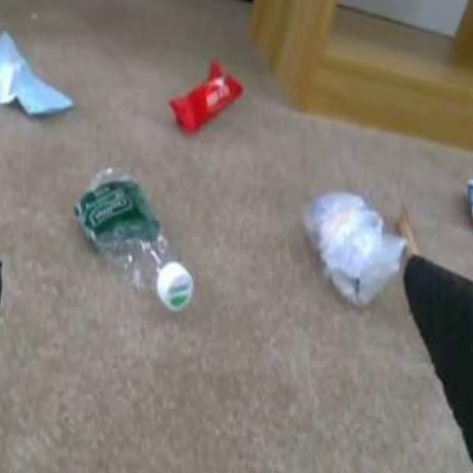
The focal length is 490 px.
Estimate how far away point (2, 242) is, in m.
0.486
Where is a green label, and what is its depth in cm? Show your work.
Position in the image: (114, 209)
Edge pixels: (76, 212), (152, 210)
Apparent size = √((152 − 76)² + (212 − 210)²) = 76 px
Actual size ≈ 8.0 cm
Depth = focal length × actual size / apparent size = 490 × 8.0 / 76 = 51.6 cm
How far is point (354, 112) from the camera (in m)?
0.941
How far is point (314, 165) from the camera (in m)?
0.777
